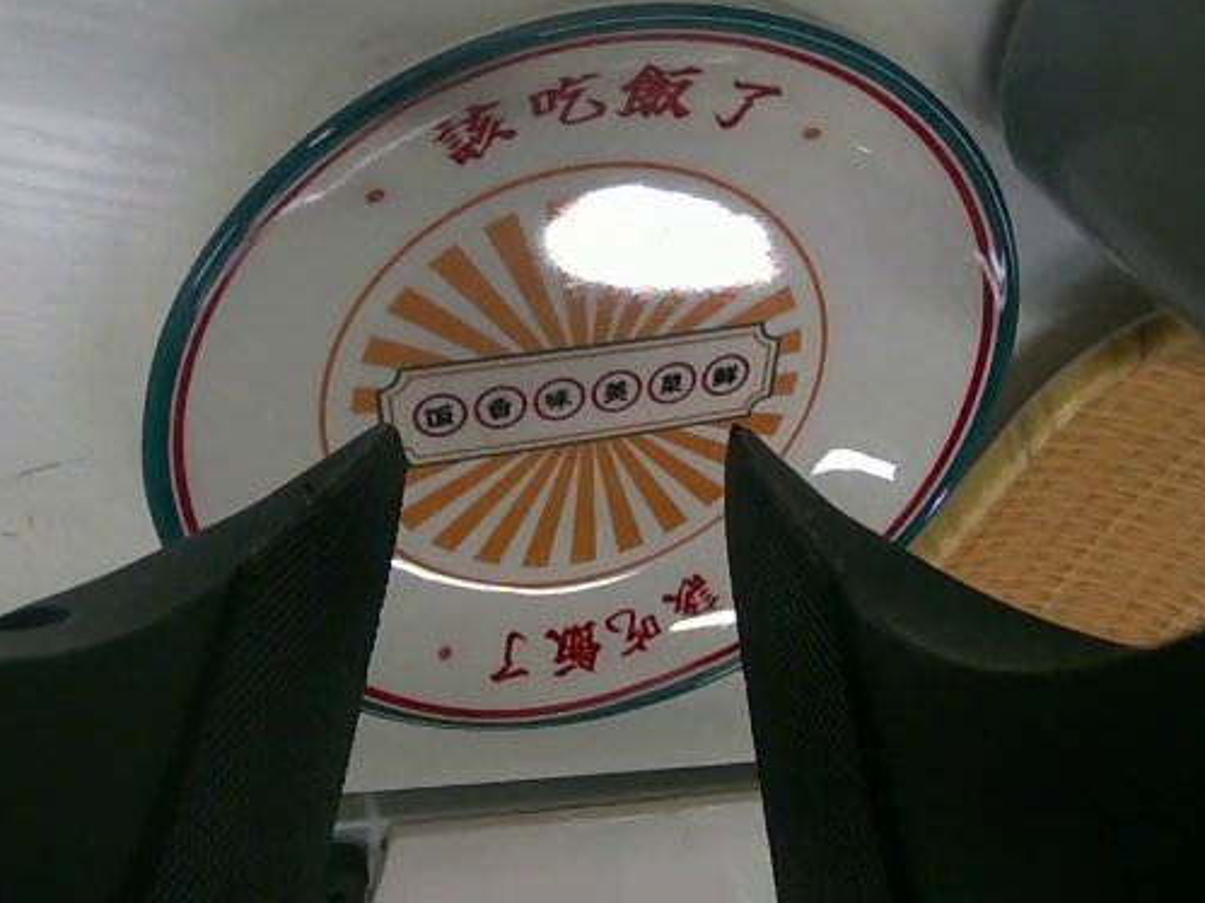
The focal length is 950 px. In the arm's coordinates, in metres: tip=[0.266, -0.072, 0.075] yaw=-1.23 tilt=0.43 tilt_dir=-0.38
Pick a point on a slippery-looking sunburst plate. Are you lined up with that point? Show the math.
Slippery-looking sunburst plate: at (609, 237)
Spot straight below the gripper: (485, 262)
Gap right in the image ≈ 0.027 m
Gap up in the image ≈ 0.002 m
Image right, in the arm's axes = (cos(yaw), sin(yaw)) = (cos(-1.23), sin(-1.23)) = (0.334, -0.942)
Image up, in the arm's axes = (-sin(yaw), cos(yaw)) = (0.942, 0.334)
Move = gap right · image right + gap up · image up = 0.027 · (0.334, -0.942) + 0.002 · (0.942, 0.334) = (0.011, -0.025) m
New position = tip + move = (0.266, -0.072) + (0.011, -0.025) = (0.277, -0.097) m
Distance to move = √(0.011² + (-0.025)²) = 0.027 m
Lined up (within 0.02 m)? 0.027 ≥ 0.02, so no
